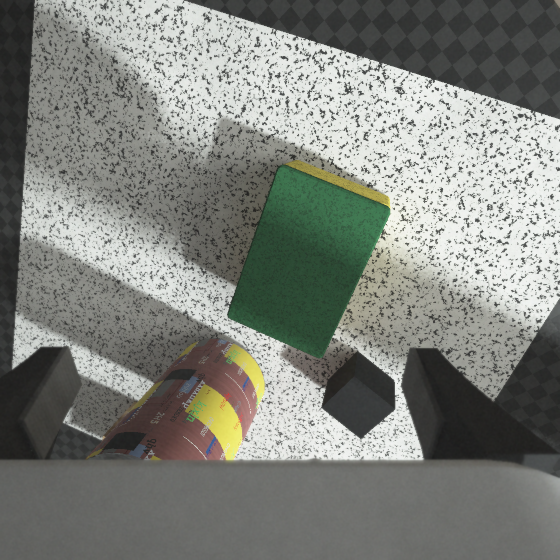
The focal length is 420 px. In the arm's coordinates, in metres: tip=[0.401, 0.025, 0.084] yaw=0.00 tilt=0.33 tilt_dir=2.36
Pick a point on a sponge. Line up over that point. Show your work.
Sponge: pixel (307, 256)
Going straight down, the gripper lands at: (303, 264)
Gap right in the image ≈ 0.002 m
Gap up in the image ≈ 0.005 m
Image right, in the arm's axes = (cos(yaw), sin(yaw)) = (cos(0.00), sin(0.00)) = (1.000, 0.000)
Image up, in the arm's axes = (-sin(yaw), cos(yaw)) = (0.000, 1.000)
Move = gap right × image right + gap up × image up = 0.002 × (1.000, 0.000) + 0.005 × (0.000, 1.000) = (0.002, 0.005) m
Target = tip + move = (0.401, 0.025) + (0.002, 0.005) = (0.403, 0.030) m
Length of the move = √(0.002² + 0.005²) = 0.005 m
Already lined up (within 0.02 m)? 0.005 < 0.02, so yes
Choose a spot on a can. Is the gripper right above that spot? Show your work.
Can: pixel (192, 408)
Going straight down, the gripper lands at: (303, 264)
Gap right in the image ≈ -0.051 m
Gap up in the image ≈ -0.073 m
Image right, in the arm's axes = (cos(yaw), sin(yaw)) = (cos(0.00), sin(0.00)) = (1.000, 0.000)
Image up, in the arm's axes = (-sin(yaw), cos(yaw)) = (0.000, 1.000)
Move = gap right × image right + gap up × image up = -0.051 × (1.000, 0.000) + (-0.073) × (0.000, 1.000) = (-0.051, -0.073) m
Target = tip + move = (0.401, 0.025) + (-0.051, -0.073) = (0.350, -0.048) m
Length of the move = √((-0.051)² + (-0.073)²) = 0.089 m
Lined up (within 0.02 m)? 0.089 ≥ 0.02, so no
